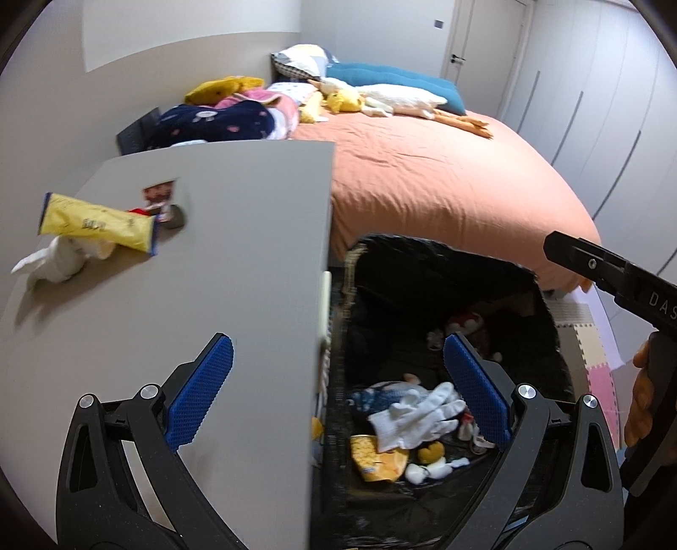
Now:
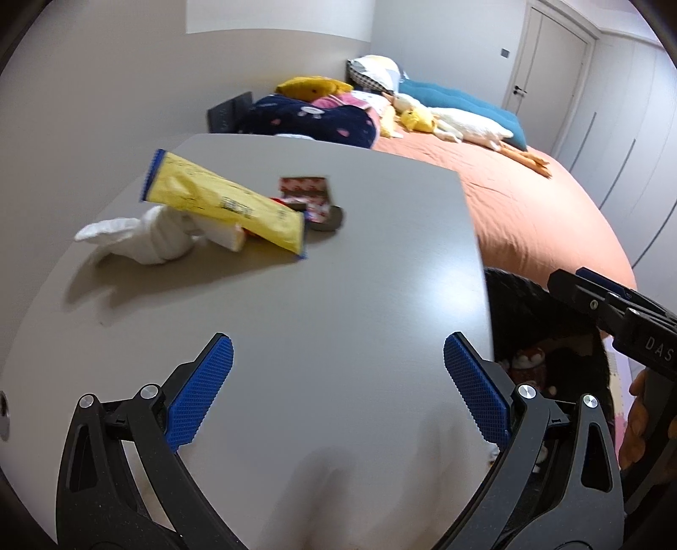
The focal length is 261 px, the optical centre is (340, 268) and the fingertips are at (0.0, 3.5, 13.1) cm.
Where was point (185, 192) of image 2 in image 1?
[62, 221]
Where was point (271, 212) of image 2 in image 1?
[121, 222]
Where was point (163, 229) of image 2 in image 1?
[61, 252]
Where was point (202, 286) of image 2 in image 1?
[89, 292]
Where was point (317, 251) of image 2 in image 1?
[166, 247]
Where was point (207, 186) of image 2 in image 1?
[75, 213]
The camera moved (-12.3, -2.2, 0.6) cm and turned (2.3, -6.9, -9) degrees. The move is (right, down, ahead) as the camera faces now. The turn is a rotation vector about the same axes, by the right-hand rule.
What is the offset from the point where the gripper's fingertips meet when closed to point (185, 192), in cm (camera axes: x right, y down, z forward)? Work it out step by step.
Same point in image 1: (62, 221)
Lens distortion: too large to triangulate
Depth by eye ≈ 15.7 cm
Right of the camera ≈ -11.1 cm
Down from the camera ≈ -5.5 cm
Offset = (right, down, depth) − fingertips = (-11.1, -5.5, 15.7) − (0.0, 3.5, 13.1) = (-11.1, -9.0, 2.6) cm
Between the fingers? no
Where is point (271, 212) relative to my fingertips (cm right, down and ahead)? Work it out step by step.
Same point in image 1: (121, 222)
Lens distortion: too large to triangulate
Depth by eye ≈ 20.1 cm
Right of the camera ≈ -5.6 cm
Down from the camera ≈ -4.5 cm
Offset = (right, down, depth) − fingertips = (-5.6, -4.5, 20.1) − (0.0, 3.5, 13.1) = (-5.6, -8.0, 7.0) cm
Between the fingers? no
